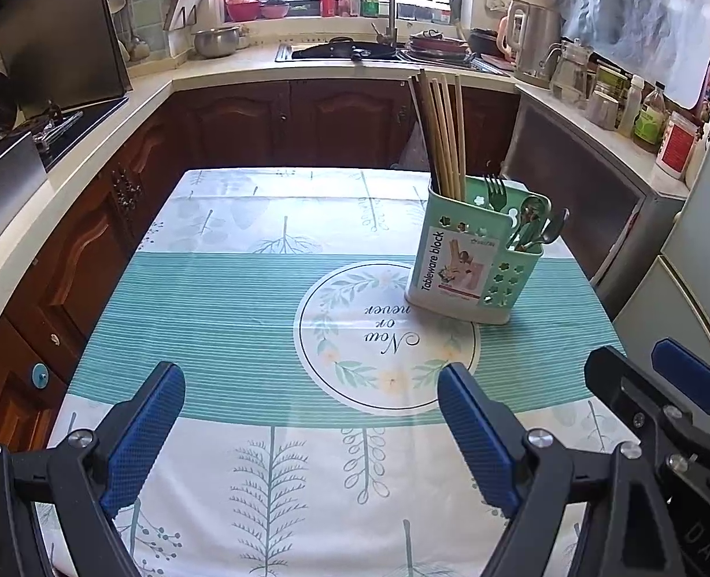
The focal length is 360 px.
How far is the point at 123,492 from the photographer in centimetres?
6.2

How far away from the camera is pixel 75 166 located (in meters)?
0.411

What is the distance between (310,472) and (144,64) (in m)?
1.203

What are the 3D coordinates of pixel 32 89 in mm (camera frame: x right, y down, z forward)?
(-914, -565, 571)

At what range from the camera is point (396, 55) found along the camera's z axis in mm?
1007

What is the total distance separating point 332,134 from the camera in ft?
3.216

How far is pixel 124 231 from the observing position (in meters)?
0.604

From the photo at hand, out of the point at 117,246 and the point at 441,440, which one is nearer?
the point at 441,440

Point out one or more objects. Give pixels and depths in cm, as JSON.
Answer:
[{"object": "mint-green perforated plastic cutlery caddy", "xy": [481, 258], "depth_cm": 32.2}]

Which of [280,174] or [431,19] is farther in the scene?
[431,19]

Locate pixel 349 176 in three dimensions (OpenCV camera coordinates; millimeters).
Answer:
(-7, -191, 586)

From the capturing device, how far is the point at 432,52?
3.275 feet

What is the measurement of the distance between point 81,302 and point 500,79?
1.227m

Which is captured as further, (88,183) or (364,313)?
(88,183)

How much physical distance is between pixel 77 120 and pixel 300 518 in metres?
0.878

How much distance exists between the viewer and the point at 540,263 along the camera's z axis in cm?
46.4

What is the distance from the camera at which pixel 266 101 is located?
872 mm

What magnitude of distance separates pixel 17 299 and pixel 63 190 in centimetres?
18.0
